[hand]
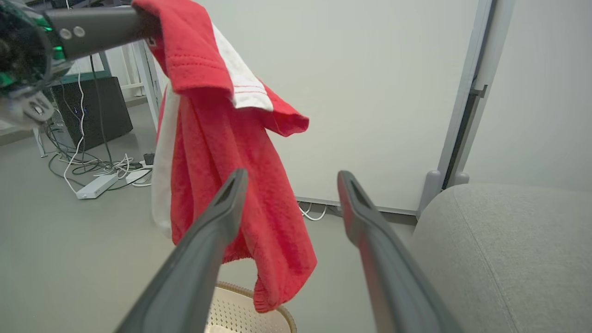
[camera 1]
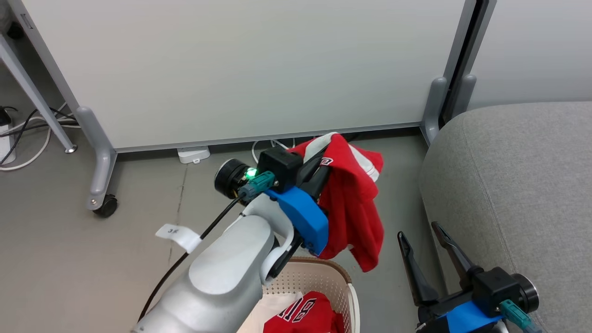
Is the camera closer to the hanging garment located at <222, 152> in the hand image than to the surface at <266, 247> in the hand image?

yes

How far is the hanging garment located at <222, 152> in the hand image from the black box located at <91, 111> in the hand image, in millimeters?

around 2096 mm

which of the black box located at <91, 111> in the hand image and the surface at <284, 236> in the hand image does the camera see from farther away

the black box located at <91, 111> in the hand image

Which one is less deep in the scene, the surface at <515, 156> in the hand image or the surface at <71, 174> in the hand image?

the surface at <515, 156> in the hand image

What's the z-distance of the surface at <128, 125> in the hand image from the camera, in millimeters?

around 2028 mm

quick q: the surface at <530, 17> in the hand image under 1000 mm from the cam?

yes

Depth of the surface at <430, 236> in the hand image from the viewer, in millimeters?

around 413 mm

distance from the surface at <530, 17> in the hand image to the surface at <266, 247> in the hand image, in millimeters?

around 759 mm

